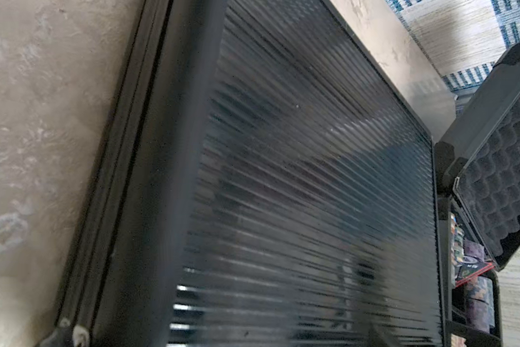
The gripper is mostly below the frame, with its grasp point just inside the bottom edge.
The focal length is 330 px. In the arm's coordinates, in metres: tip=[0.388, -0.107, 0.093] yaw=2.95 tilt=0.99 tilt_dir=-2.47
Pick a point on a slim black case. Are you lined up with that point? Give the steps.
Slim black case: pixel (274, 174)
Where the gripper would land if lowered vertically: (190, 330)
Gap right in the picture ≈ 0.047 m
Gap up in the picture ≈ 0.053 m
Picture right, in the arm's axes = (cos(yaw), sin(yaw)) = (cos(2.95), sin(2.95)) = (-0.982, 0.190)
Picture up, in the arm's axes = (-sin(yaw), cos(yaw)) = (-0.190, -0.982)
Move = gap right × picture right + gap up × picture up = 0.047 × (-0.982, 0.190) + 0.053 × (-0.190, -0.982) = (-0.056, -0.043) m
New position = tip + move = (0.388, -0.107) + (-0.056, -0.043) = (0.332, -0.150) m
Distance to move = √((-0.056)² + (-0.043)²) = 0.071 m
Lined up (within 0.02 m)? 0.071 ≥ 0.02, so no
